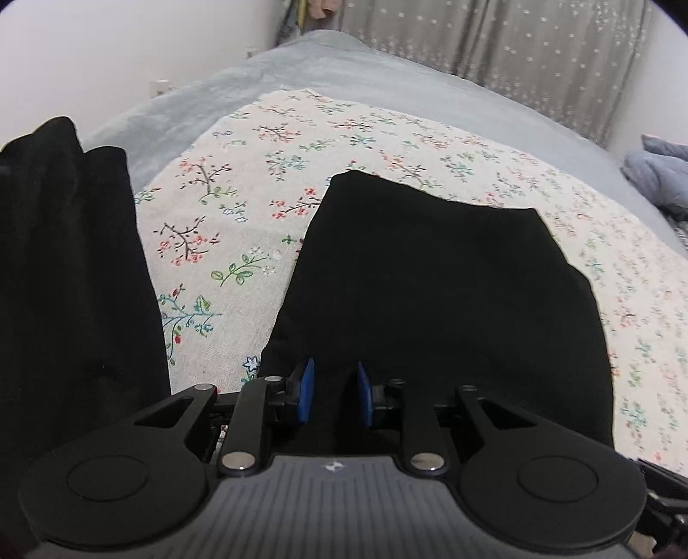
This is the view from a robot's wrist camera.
The distance between the lens and the pants at (430,293) is 192mm.
In this image, the depth of the surface at (484,45) is roughly 1406mm.
The distance between the lens and the surface at (484,506) is 43mm.
